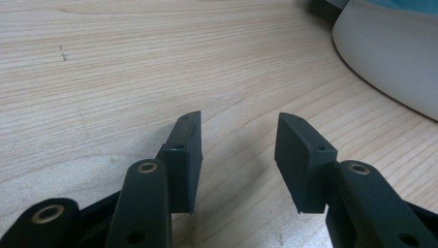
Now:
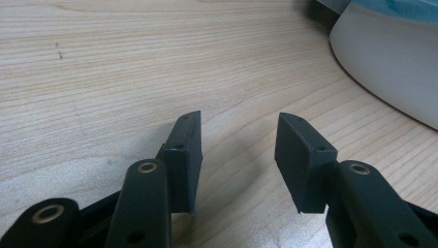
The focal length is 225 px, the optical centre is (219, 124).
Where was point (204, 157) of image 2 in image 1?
[204, 156]
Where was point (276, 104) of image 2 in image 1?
[278, 101]
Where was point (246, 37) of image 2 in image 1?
[247, 35]
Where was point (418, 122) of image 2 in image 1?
[425, 117]
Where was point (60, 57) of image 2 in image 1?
[64, 59]
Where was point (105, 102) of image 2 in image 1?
[108, 102]
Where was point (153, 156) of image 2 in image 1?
[154, 155]
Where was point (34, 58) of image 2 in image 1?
[39, 60]
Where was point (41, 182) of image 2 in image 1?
[47, 181]
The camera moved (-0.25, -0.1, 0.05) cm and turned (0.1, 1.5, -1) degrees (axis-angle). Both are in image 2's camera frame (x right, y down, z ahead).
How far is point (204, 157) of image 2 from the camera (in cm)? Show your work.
In image 1: (204, 156)
Lens distortion: small
With the camera's turn undone = (204, 156) rotated by (-0.1, -1.5, 1) degrees = (198, 156)
Shift in x = 198 − 204 = -6 px, too small to triangulate
Depth by eye ≈ 11.4 cm
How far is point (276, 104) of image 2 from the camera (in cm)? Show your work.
In image 1: (278, 101)
Lens distortion: small
With the camera's turn undone = (278, 101) rotated by (-0.1, -1.5, 1) degrees = (272, 103)
Shift in x = 272 − 276 = -4 px, too small to triangulate
Depth by eye ≈ 14.3 cm
